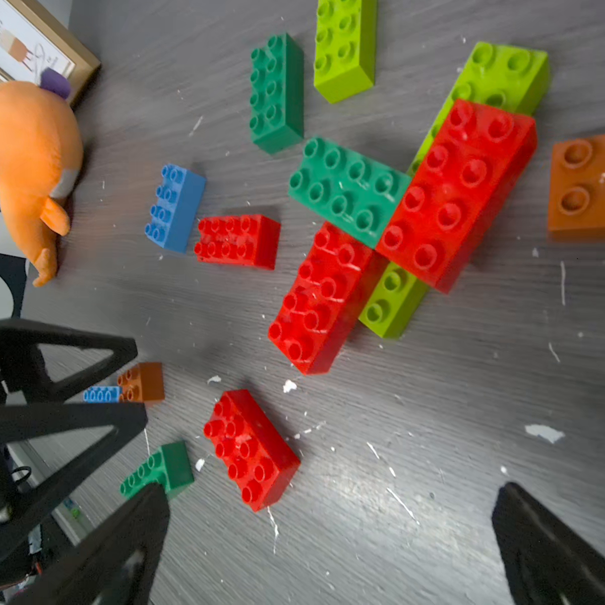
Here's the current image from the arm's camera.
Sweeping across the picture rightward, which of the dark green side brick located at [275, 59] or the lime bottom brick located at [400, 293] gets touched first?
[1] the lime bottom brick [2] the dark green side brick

2

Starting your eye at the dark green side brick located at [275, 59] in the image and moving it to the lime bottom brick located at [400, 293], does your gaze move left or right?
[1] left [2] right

2

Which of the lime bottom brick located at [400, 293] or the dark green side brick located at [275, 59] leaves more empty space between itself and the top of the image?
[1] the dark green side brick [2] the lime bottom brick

2

